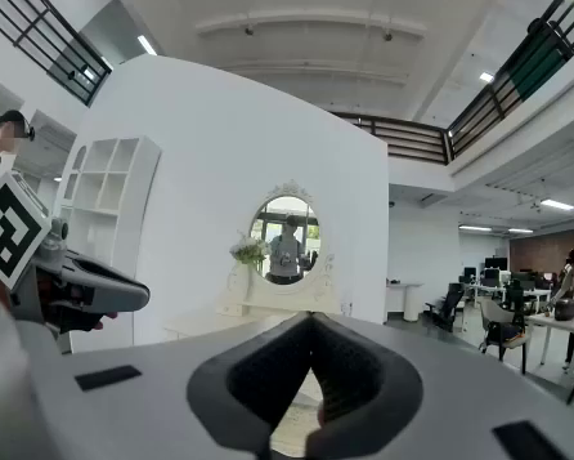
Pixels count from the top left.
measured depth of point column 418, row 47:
2.64 m
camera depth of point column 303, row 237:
1.26 m
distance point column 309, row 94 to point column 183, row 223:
5.10 m
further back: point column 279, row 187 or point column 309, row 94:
point column 309, row 94
